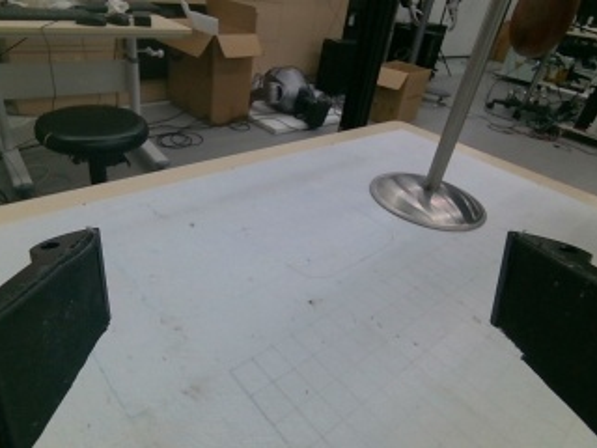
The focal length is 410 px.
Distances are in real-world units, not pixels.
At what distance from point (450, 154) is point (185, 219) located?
1.077 feet

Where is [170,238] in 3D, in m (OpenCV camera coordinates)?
(-0.130, 0.014, 0.401)

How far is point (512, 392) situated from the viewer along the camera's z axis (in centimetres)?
30.9

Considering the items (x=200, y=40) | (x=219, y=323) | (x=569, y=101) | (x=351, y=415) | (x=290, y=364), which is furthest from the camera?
(x=569, y=101)

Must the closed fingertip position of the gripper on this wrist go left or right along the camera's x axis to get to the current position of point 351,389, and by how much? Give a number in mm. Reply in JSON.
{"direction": "right", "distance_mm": 38}

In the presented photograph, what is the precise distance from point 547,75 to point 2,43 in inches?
166.45

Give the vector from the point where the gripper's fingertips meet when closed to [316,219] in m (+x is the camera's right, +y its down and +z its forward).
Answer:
(0.021, -0.013, 0.360)

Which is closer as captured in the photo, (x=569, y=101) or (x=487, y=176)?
(x=487, y=176)

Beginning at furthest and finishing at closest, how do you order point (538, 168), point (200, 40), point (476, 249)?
1. point (538, 168)
2. point (200, 40)
3. point (476, 249)

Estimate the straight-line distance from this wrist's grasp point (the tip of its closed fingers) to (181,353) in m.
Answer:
0.211

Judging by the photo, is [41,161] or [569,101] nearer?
[41,161]

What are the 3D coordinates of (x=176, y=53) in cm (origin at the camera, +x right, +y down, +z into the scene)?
(-75.8, -105.8, 244.0)

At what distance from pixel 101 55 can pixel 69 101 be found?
0.963 ft

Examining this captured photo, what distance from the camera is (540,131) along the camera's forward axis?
3.294 meters

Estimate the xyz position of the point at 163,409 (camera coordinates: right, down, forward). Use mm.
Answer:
(-86, 118, 250)

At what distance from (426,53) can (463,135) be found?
43.50 inches

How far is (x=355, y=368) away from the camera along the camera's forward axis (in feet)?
0.993

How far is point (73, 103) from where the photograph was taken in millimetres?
1974

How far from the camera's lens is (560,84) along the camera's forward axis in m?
3.832

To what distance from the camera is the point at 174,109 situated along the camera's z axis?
2581 mm

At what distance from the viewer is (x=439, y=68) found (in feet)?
13.578

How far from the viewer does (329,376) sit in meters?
0.294

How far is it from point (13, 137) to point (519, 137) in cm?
322.9

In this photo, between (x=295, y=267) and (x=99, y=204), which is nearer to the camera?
(x=295, y=267)

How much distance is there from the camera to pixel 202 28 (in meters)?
2.163

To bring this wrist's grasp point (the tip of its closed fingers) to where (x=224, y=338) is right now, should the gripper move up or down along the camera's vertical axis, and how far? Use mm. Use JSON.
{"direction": "down", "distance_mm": 80}

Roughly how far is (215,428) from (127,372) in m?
0.073
